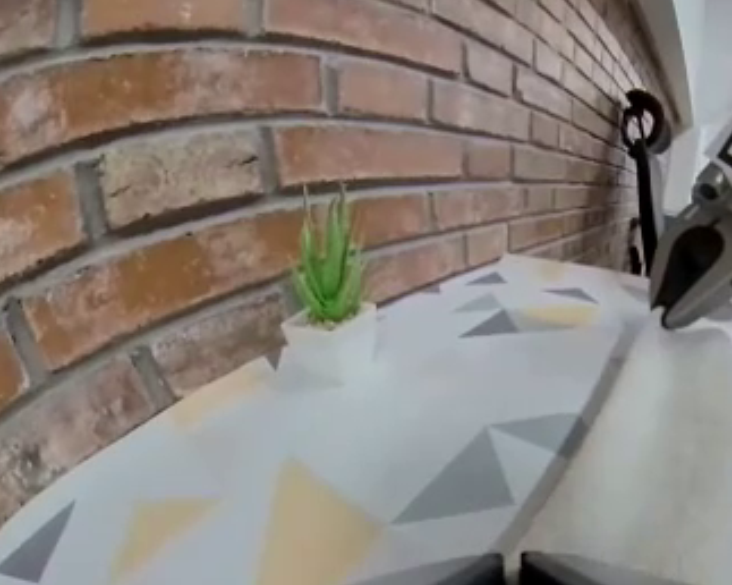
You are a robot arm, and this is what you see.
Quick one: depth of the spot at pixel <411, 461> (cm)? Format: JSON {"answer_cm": 16.5}
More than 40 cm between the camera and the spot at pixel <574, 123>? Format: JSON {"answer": true}
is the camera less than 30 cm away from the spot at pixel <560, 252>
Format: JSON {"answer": false}
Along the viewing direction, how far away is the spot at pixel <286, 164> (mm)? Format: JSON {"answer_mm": 283}
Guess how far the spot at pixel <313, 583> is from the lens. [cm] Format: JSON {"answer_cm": 11.1}
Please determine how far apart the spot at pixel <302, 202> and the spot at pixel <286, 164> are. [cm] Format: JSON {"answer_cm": 3.2}
